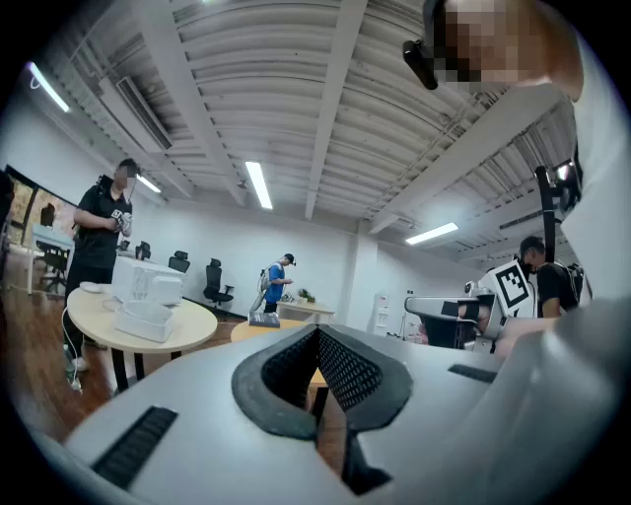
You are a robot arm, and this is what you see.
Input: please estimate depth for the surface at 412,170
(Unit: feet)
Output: About 6.0 feet.
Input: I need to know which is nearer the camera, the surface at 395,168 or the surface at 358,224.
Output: The surface at 395,168.
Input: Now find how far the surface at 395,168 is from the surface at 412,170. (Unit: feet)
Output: About 0.8 feet.
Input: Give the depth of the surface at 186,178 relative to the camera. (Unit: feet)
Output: About 9.5 feet.
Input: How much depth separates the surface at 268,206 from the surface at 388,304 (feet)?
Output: About 2.0 feet.
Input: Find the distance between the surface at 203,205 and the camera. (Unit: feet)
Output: About 11.1 feet.
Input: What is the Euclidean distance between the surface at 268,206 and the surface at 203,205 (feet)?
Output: About 7.6 feet.
